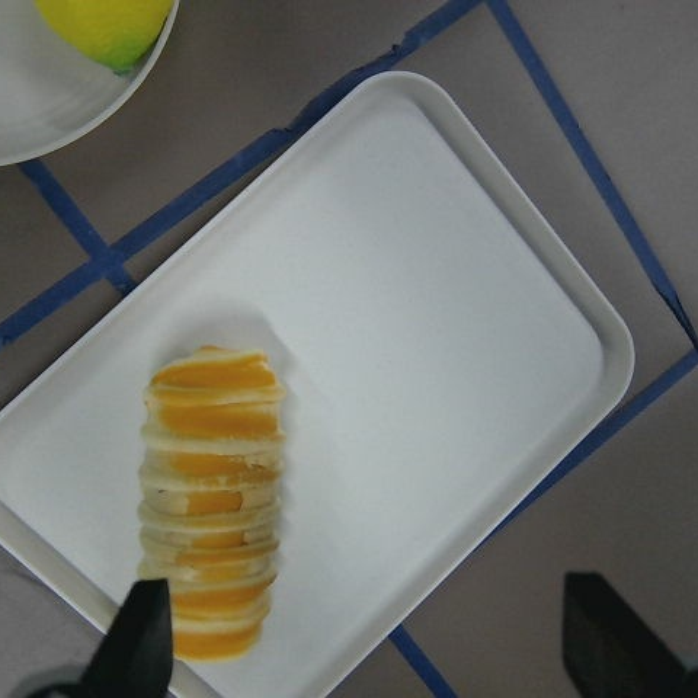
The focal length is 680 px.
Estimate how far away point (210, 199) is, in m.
0.33
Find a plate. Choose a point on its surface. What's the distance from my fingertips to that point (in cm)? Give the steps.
Where the fingertips would meet: pixel (362, 592), depth ~ 16.0 cm
Plate: pixel (447, 352), depth ~ 35.8 cm
Forward = object depth - fingertip depth = 35.8 - 16.0 = 19.8 cm
Right of the fingertips ~ 5.9 cm
Down from the fingertips ~ -5.6 cm
Total distance = sqrt(forward**2 + right**2 + down**2) = sqrt(19.8**2 + 5.9**2 + (-5.6)**2) = 21.4 cm
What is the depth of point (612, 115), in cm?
36.3
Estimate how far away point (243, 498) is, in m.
0.30
